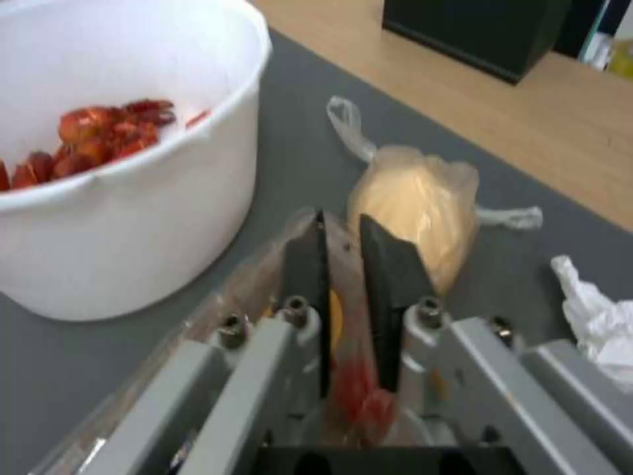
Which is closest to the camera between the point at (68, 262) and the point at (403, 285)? the point at (403, 285)
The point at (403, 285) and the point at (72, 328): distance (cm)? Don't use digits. twenty-two centimetres
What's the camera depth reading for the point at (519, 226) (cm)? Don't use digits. twenty-five centimetres
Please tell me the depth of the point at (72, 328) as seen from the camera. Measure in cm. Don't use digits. twenty-one centimetres
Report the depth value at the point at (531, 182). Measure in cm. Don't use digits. twenty-eight centimetres
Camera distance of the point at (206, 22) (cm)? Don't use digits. twenty-six centimetres
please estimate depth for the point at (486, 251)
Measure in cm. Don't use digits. twenty-four centimetres
